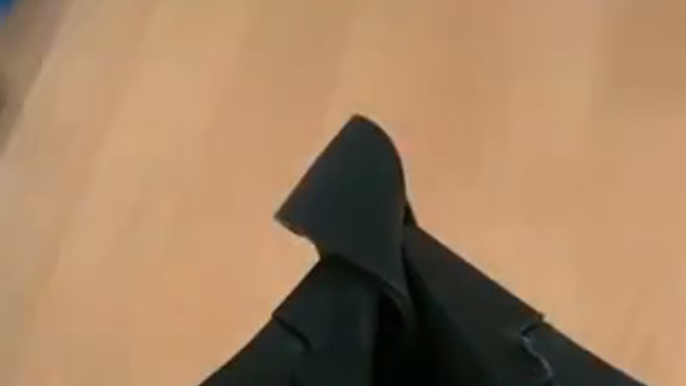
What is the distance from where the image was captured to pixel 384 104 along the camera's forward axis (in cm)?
26.7

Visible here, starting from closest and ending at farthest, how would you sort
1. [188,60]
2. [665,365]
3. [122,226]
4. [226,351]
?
[665,365] → [226,351] → [122,226] → [188,60]

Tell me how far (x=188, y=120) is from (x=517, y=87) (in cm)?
12.8

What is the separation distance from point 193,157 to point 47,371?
3.67 inches

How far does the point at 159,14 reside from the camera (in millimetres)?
310

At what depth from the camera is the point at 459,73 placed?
10.40 inches

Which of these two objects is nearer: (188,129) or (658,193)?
(658,193)

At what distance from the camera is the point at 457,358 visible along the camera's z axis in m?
0.07

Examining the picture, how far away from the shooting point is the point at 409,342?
8.9 cm

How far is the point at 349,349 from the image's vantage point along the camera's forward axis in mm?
70

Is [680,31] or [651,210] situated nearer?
[651,210]

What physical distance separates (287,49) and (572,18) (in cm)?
11.0

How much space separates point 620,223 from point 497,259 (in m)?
0.04

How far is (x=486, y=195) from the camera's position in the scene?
0.802ft

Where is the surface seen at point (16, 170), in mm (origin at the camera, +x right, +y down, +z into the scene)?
(-138, -9, 294)

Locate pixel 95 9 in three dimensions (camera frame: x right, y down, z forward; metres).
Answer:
(-0.115, -0.085, 0.320)

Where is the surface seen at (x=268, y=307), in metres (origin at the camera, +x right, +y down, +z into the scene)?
(-0.026, 0.039, 0.247)

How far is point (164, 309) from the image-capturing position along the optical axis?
0.836 feet

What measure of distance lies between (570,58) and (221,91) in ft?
0.44

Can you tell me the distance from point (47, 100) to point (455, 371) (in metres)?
0.28

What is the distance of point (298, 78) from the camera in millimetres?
280

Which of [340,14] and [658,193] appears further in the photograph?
[340,14]

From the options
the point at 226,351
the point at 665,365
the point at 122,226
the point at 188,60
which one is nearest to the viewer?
the point at 665,365
